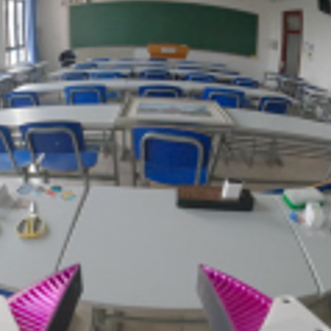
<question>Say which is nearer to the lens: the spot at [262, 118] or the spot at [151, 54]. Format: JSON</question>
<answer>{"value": "spot at [262, 118]"}</answer>
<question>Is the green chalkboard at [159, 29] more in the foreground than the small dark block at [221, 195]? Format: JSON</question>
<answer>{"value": false}</answer>
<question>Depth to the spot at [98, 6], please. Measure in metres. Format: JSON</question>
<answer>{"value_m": 5.72}</answer>
